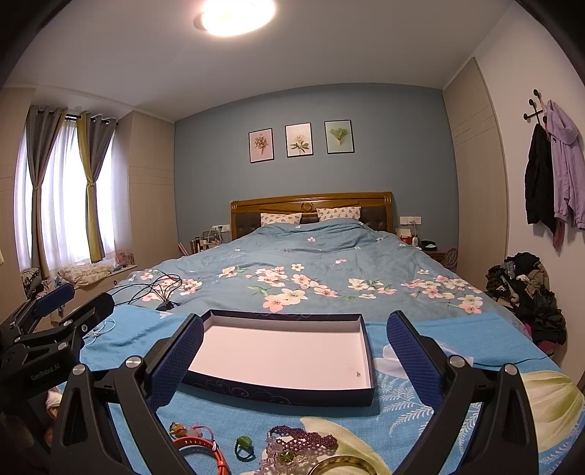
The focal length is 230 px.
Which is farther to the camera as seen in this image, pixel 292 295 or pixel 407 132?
pixel 407 132

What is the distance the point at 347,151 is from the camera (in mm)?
2208

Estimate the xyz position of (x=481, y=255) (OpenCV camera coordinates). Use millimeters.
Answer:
(1820, 19, 1617)

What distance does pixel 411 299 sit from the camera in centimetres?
66.1

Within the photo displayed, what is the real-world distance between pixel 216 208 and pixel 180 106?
4.952ft

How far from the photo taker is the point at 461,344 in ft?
0.891

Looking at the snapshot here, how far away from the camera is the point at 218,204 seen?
2.647 meters

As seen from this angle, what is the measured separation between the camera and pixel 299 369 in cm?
28.8

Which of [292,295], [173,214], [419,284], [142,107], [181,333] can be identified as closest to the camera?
[181,333]

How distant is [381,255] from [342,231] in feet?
2.341

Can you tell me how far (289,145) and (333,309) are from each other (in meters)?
2.199

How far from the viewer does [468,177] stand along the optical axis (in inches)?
67.20

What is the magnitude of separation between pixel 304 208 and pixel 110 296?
7.481 ft

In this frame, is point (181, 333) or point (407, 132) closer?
point (181, 333)

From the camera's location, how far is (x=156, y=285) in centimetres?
95.2

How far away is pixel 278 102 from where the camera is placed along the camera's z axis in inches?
88.39

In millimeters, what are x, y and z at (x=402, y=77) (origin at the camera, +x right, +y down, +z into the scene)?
(1229, -1983, 1724)

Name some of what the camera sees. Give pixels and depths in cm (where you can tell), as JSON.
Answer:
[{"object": "gold bangle", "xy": [344, 466]}, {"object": "shallow dark-blue box", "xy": [286, 393], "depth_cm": 21.6}, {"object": "green ring", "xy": [244, 443]}, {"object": "orange bracelet", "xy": [205, 448]}]
